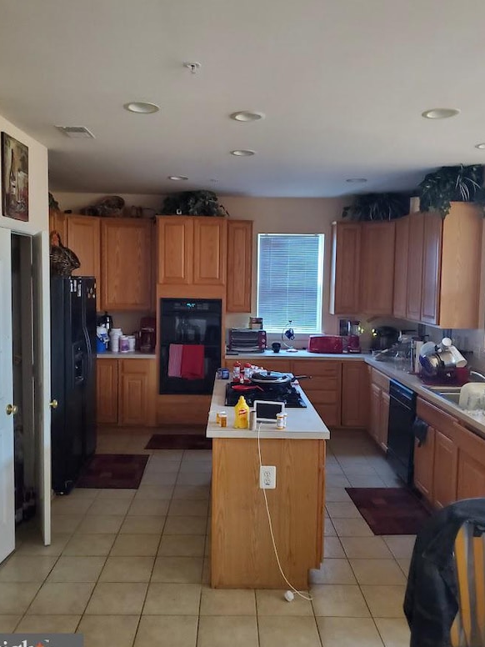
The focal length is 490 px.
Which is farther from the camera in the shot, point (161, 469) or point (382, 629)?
point (161, 469)

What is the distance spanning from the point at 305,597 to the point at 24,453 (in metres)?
2.04

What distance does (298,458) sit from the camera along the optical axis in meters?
2.66

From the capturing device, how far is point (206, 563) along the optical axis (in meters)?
2.93

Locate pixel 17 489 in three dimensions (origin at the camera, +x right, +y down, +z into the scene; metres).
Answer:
(-1.49, 1.10, 3.27)

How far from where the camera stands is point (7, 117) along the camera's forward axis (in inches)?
112

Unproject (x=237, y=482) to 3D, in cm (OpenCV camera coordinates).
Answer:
(-3, 85, 266)

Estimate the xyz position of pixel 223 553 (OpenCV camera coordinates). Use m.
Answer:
(-0.10, 1.24, 2.68)

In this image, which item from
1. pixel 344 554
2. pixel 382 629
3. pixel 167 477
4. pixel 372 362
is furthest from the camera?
pixel 372 362

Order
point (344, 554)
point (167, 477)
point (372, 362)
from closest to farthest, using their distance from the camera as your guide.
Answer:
point (344, 554)
point (167, 477)
point (372, 362)

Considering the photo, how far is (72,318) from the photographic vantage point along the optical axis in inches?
150

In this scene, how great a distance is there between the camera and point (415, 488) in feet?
13.0

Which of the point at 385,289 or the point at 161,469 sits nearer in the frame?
the point at 161,469

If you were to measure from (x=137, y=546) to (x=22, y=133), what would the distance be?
8.89 feet

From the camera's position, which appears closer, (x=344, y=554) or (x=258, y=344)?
(x=344, y=554)

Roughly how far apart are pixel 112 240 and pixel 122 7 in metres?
3.89

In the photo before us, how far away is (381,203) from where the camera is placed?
535cm

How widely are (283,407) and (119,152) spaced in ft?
7.44

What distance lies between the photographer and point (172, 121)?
288 cm

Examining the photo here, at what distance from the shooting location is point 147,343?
557 cm

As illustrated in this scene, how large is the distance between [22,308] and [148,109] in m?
1.56

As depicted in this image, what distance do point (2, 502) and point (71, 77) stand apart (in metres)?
2.31

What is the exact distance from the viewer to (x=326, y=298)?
5906 millimetres
